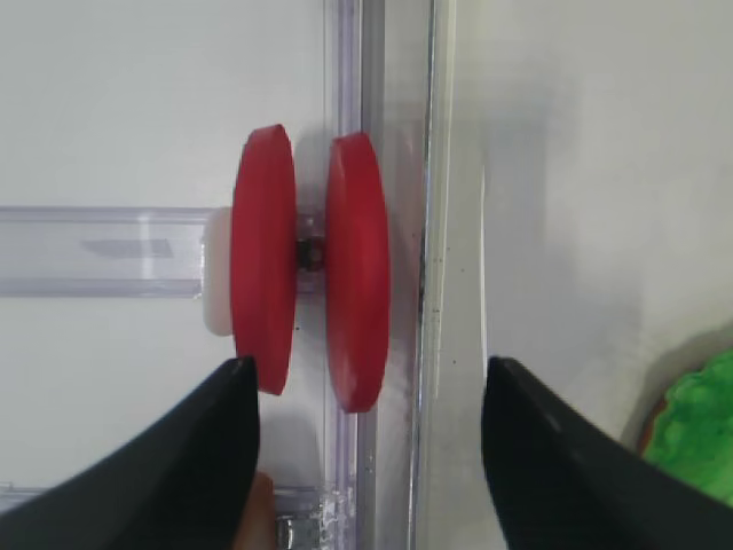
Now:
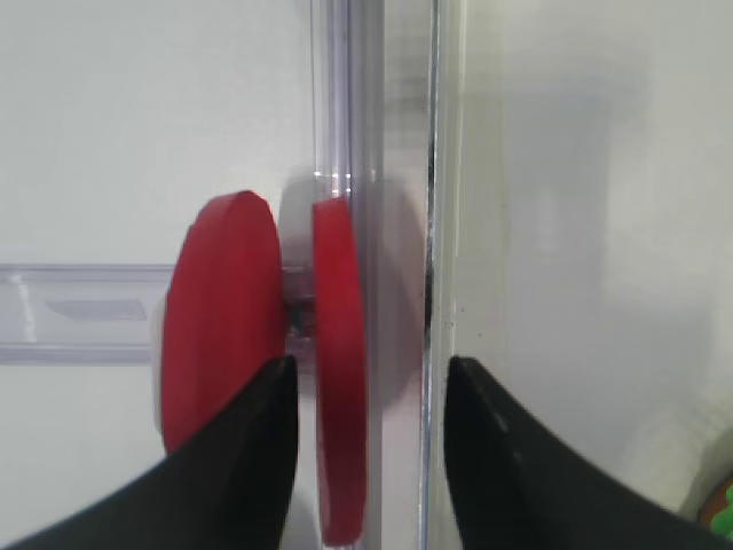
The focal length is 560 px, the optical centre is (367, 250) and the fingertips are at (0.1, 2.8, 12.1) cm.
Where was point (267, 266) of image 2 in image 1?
[288, 203]
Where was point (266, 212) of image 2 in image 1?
[289, 152]
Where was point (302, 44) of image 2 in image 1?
[316, 15]
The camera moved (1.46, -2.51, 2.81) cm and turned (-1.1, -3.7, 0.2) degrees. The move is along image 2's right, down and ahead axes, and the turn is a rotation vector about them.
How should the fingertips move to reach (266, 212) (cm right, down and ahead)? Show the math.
In image 1: (289, 152)
Lens distortion: small
Without the rotation = (289, 152) rotated by (1.1, 3.7, -0.2) degrees = (325, 142)
Parallax in y = 142 - 212 = -70 px
Pixels from centre = 142 - 250 = -108 px
Depth = (focal length * move down - pixels from centre * move ahead) / parallax = (560 * (-2.51) - (-108) * 2.81) / (-70) = (-1405.6 - (-303.48)) / (-70) = -1102.12 / (-70) = 15.7 cm
Right of the camera = (x - centre x) * depth / focal length = (266 - 367) * 15.7 / 560 = -2.8 cm
Down from the camera = (y - centre y) * depth / focal length = (212 - 250) * 15.7 / 560 = -1.1 cm
Offset = (right, down, depth) - fingertips = (-2.8, -1.1, 15.7) - (0.1, 2.8, 12.1) = (-2.9, -3.9, 3.6) cm
If I closed now, would that point be between the fingertips? no
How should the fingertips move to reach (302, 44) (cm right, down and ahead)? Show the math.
In image 1: (316, 15)
Lens distortion: small
Without the rotation = (316, 15) rotated by (1.1, 3.7, -0.2) degrees = (351, 3)
Parallax in x = 351 - 302 = 49 px
Pixels from centre = 351 - 367 = -16 px
Depth = (focal length * move right - pixels from centre * move ahead) / parallax = (560 * 1.46 - (-16) * 2.81) / 49 = (817.6 - (-44.96)) / 49 = 862.56 / 49 = 17.6 cm
Right of the camera = (x - centre x) * depth / focal length = (302 - 367) * 17.6 / 560 = -2.0 cm
Down from the camera = (y - centre y) * depth / focal length = (44 - 250) * 17.6 / 560 = -6.5 cm
Offset = (right, down, depth) - fingertips = (-2.0, -6.5, 17.6) - (0.1, 2.8, 12.1) = (-2.1, -9.3, 5.5) cm
If I closed now, would that point be between the fingertips? no
